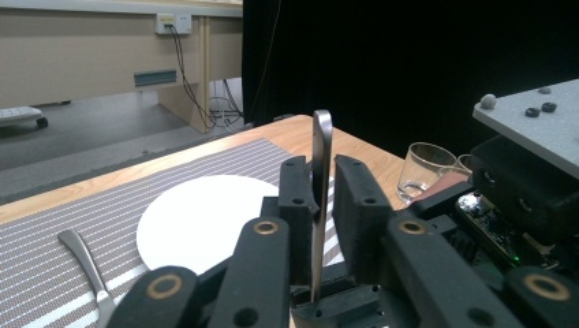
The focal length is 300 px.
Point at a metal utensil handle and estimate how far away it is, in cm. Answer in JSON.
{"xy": [68, 237], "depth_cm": 32.5}
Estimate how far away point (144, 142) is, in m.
1.619
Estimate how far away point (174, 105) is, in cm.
193.2
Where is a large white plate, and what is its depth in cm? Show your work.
Position in the image: (194, 219)
Edge pixels: (142, 257), (265, 182)
Size in pixels = √((265 - 142)² + (257 - 182)²) = 144 px
True size ≈ 19.2 cm
Distance = focal length × true size / size in pixels = 300 × 19.2 / 144 = 40.0 cm
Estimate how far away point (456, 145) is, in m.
1.176
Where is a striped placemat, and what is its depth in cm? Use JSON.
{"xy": [47, 298], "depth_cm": 27.3}
